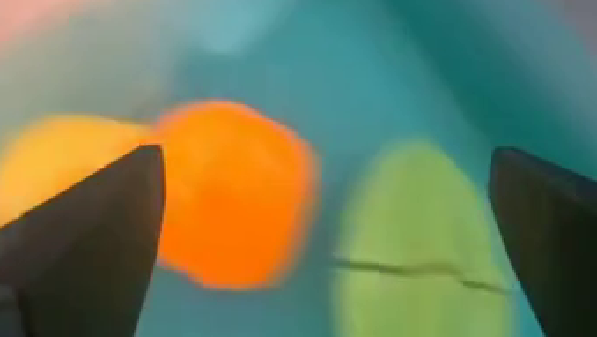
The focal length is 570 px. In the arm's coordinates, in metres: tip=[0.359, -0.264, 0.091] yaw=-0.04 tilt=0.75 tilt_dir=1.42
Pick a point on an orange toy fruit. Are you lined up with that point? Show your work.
Orange toy fruit: pixel (240, 163)
Going straight down, the gripper lands at: (283, 223)
Offset right in the image ≈ -0.012 m
Offset up in the image ≈ 0.016 m
Image right, in the arm's axes = (cos(yaw), sin(yaw)) = (cos(-0.04), sin(-0.04)) = (0.999, -0.040)
Image up, in the arm's axes = (-sin(yaw), cos(yaw)) = (0.040, 0.999)
Move = offset right · image right + offset up · image up = -0.012 · (0.999, -0.040) + 0.016 · (0.040, 0.999) = (-0.011, 0.016) m
New position = tip + move = (0.359, -0.264) + (-0.011, 0.016) = (0.348, -0.248) m
Length of the move = √((-0.011)² + 0.016²) = 0.019 m
Lined up (within 0.02 m)? 0.019 < 0.02, so yes
